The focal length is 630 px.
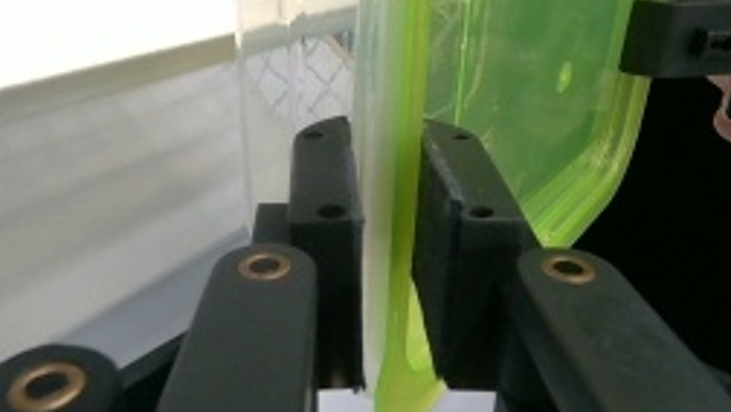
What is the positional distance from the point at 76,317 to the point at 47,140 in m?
0.113

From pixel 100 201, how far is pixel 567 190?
26.1 cm

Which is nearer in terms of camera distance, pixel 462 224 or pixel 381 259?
pixel 462 224

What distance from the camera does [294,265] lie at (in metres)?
0.075

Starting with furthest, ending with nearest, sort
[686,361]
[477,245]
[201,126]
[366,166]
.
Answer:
[201,126] → [366,166] → [477,245] → [686,361]

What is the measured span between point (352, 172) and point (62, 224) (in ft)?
0.952

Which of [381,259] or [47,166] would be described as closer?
[381,259]

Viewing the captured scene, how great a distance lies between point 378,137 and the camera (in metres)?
0.103

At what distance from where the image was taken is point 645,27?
197mm

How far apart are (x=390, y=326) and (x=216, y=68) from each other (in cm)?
39.8

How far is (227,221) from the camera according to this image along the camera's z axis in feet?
1.295

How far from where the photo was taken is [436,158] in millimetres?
99

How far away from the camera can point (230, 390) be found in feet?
0.183

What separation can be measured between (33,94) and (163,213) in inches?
4.26

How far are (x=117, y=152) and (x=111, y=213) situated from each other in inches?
1.80

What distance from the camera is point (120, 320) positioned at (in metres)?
0.333

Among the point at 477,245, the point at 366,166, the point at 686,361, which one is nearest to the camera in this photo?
the point at 686,361

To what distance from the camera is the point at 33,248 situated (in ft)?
1.050

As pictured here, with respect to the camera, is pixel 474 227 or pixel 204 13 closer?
pixel 474 227

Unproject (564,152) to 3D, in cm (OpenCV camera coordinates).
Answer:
(6.9, -1.9, 22.1)

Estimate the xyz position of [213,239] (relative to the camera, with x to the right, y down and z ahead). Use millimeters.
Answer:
(-93, 20, 381)

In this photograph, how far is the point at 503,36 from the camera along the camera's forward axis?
0.191 metres

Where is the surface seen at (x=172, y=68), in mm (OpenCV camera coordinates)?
(-141, -100, 450)
